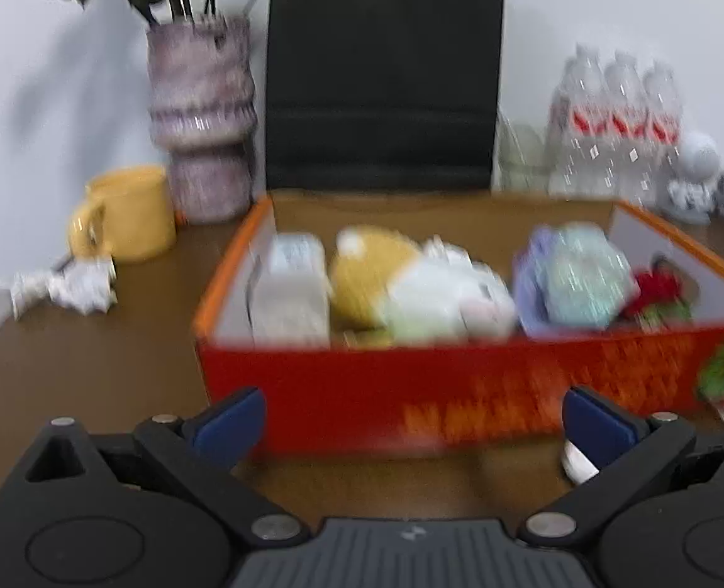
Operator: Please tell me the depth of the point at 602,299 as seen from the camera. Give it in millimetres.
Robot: 275 millimetres
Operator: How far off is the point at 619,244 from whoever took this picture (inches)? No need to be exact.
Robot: 15 inches
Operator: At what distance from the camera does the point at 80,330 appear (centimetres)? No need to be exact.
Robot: 34 centimetres
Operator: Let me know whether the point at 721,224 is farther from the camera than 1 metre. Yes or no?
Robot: No
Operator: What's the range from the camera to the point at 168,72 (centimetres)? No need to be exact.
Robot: 44 centimetres
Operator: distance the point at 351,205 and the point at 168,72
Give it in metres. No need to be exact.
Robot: 0.27 metres
